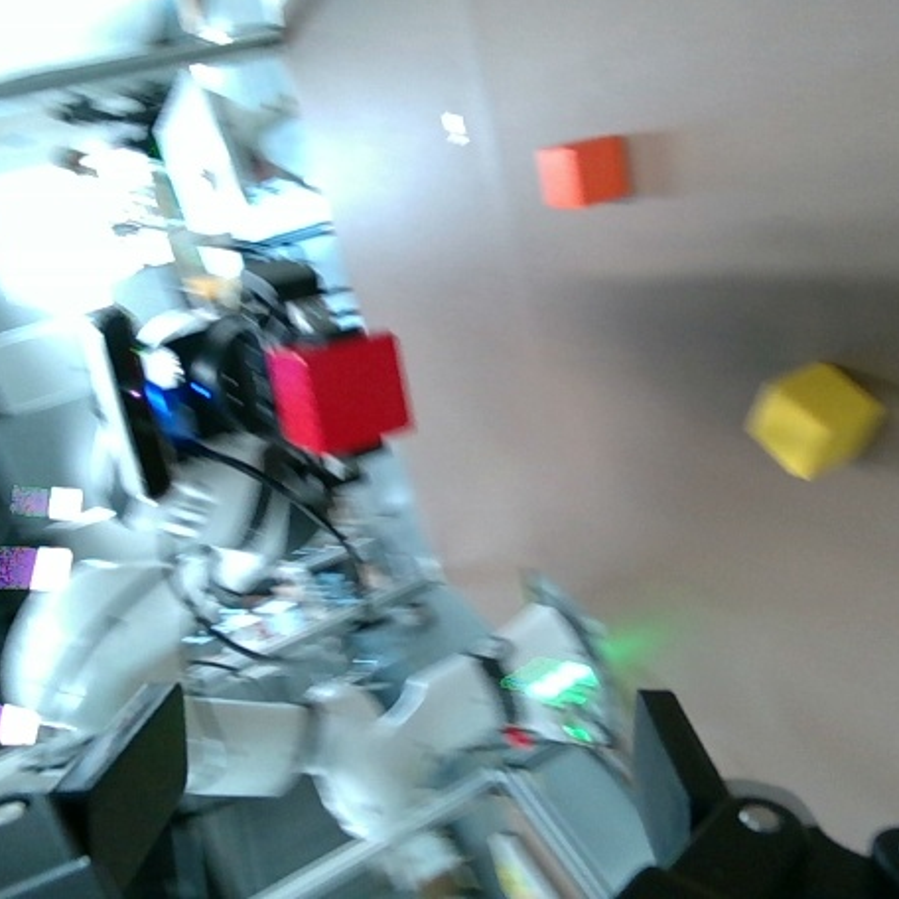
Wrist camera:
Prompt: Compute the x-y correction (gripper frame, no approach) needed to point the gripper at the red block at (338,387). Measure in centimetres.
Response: left 4.7cm and up 5.7cm

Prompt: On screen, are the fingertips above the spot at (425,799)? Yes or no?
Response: yes

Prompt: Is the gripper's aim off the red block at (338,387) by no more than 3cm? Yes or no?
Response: no

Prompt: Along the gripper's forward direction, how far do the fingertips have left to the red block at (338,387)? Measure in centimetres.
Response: 19.8cm

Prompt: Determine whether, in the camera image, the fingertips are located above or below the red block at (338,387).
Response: below

